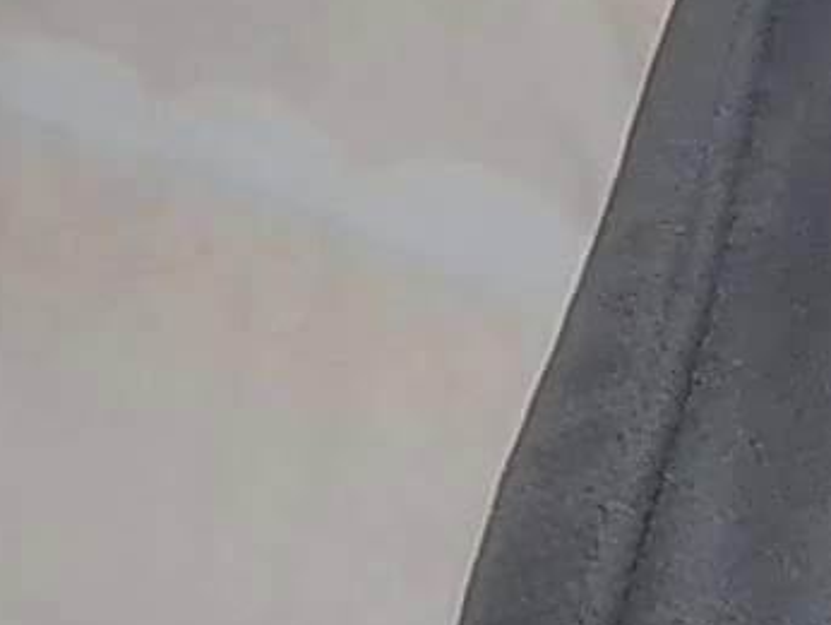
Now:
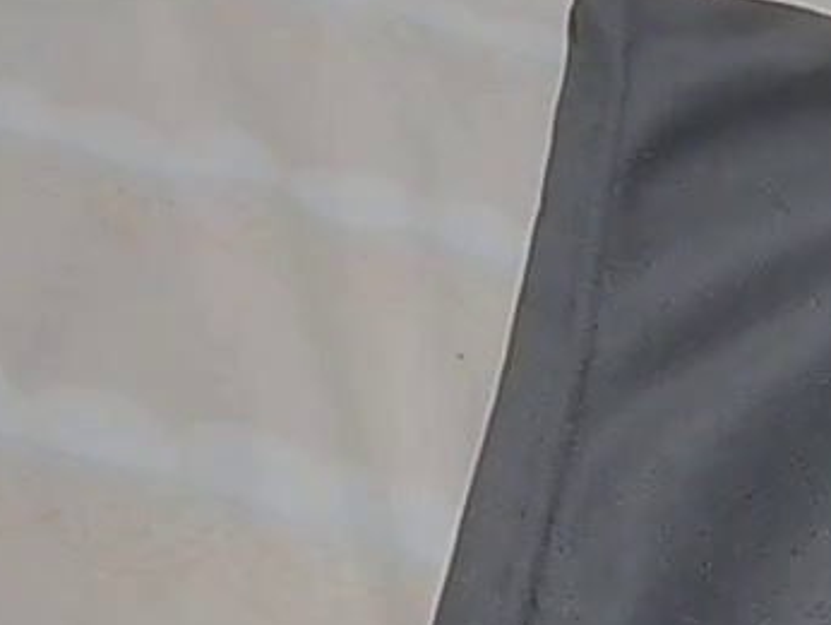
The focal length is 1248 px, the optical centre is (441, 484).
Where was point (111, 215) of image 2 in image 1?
out of view
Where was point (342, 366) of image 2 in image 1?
out of view
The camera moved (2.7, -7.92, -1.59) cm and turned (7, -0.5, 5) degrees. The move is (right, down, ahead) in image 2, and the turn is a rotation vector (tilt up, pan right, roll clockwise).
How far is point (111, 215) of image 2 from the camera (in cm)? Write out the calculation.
Same point in image 1: out of view, so can't triangulate
Depth ≈ 25.8 cm
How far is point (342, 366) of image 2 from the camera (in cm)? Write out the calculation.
Same point in image 1: out of view, so can't triangulate
Depth ≈ 23.9 cm
